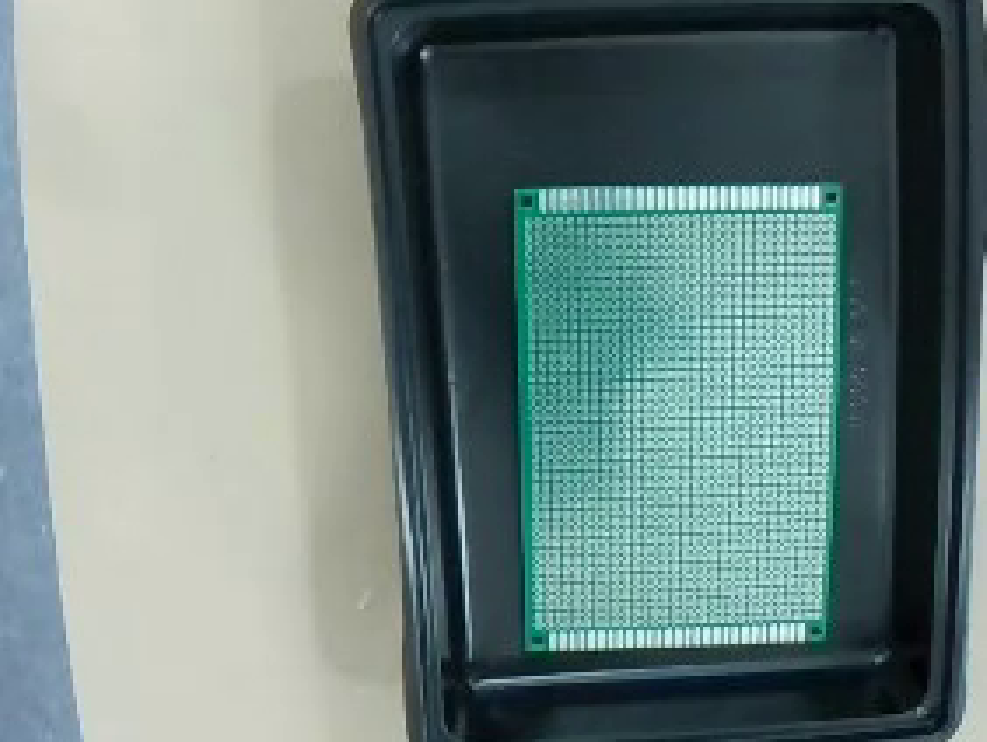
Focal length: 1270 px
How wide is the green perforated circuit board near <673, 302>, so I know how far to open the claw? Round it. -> approximately 8 centimeters
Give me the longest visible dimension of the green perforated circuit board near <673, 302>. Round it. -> approximately 12 centimeters
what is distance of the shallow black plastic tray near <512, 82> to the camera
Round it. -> approximately 29 centimeters
